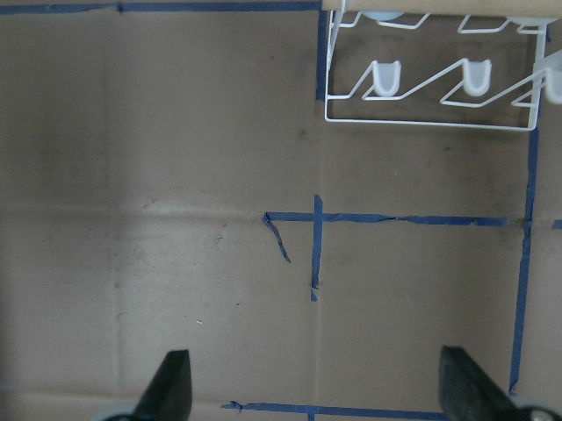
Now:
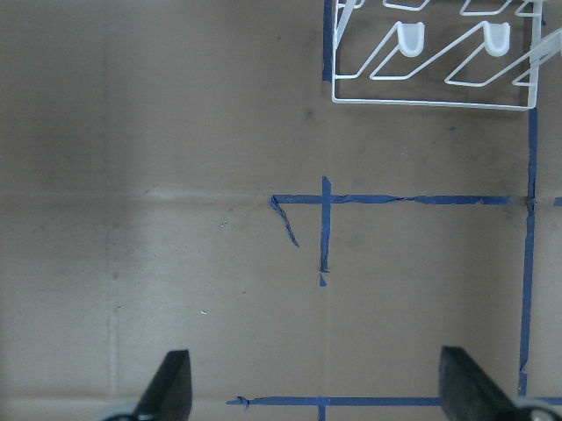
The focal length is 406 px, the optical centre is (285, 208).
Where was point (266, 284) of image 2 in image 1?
[259, 298]
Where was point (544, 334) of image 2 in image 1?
[536, 356]
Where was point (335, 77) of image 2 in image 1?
[327, 97]
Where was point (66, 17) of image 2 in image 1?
[69, 38]
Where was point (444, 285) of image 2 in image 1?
[435, 304]
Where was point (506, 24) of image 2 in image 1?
[487, 63]
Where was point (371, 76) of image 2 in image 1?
[364, 97]
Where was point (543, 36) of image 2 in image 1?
[546, 55]
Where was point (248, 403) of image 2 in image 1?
[241, 408]
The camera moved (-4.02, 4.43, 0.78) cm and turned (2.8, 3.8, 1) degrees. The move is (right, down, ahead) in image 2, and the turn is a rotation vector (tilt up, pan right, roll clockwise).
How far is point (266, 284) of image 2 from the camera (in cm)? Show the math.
Same point in image 1: (259, 298)
Lens distortion: small
Corrected for the turn = (259, 298) rotated by (-2.8, -3.8, -1) degrees = (233, 320)
Parallax in y = 320 - 284 = 36 px
Pixels from centre = 320 - 208 = 112 px
Depth = (focal length · move down - pixels from centre · move ahead) / parallax = (406 · 4.43 - 112 · 0.78) / 36 = (1798.58 - 87.36) / 36 = 1711.22 / 36 = 47.5 cm
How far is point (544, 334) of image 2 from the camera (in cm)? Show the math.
Same point in image 1: (536, 356)
Lens distortion: small
Corrected for the turn = (536, 356) rotated by (-2.8, -3.8, -1) degrees = (507, 369)
Parallax in x = 507 - 544 = -37 px
Pixels from centre = 507 - 285 = 222 px
Depth = (focal length · move right - pixels from centre · move ahead) / parallax = (406 · (-4.02) - 222 · 0.78) / (-37) = (-1632.12 - 173.16) / (-37) = -1805.28 / (-37) = 48.8 cm
